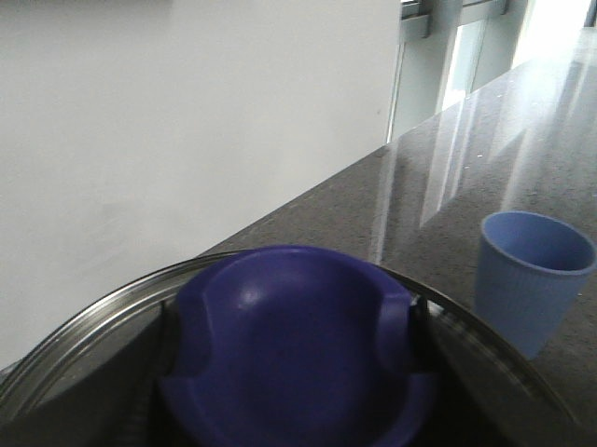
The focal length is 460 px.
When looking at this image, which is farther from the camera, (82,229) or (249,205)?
(249,205)

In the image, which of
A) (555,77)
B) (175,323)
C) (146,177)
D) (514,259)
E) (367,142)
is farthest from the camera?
(555,77)

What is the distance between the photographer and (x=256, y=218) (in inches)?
20.74

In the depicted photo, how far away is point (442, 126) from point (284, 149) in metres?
0.450

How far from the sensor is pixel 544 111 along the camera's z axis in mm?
966

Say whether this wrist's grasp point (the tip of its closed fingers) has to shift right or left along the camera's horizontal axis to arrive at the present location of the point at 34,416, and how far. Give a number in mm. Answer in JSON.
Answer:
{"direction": "left", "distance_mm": 36}

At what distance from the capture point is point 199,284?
10.4 centimetres

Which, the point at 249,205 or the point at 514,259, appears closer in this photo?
the point at 514,259

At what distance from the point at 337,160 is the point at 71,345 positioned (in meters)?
0.481

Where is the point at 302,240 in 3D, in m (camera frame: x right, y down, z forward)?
(0.004, 0.040, 0.514)

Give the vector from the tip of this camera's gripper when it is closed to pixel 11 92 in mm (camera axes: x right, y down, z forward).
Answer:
(-175, -102, 167)

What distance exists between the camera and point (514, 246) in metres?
0.399

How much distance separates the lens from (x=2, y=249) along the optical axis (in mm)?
317

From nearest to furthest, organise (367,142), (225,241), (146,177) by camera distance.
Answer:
1. (146,177)
2. (225,241)
3. (367,142)

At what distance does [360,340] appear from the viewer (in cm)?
10.4

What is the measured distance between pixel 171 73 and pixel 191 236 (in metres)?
0.160

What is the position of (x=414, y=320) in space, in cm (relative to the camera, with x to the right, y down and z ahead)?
(2.6, 2.6, 10.4)

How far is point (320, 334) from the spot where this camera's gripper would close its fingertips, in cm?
1.2

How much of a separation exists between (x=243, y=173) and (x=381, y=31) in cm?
27.9

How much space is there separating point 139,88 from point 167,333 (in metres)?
0.281

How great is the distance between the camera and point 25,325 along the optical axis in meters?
0.354

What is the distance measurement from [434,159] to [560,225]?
13.75 inches

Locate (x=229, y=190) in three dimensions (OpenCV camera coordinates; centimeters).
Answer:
(-7.0, -1.5, 46.5)

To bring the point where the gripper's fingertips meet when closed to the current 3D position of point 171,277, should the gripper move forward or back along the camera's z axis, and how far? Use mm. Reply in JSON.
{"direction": "forward", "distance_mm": 100}

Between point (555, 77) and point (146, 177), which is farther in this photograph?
point (555, 77)

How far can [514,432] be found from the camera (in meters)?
0.076

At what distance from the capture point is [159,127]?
0.371 meters
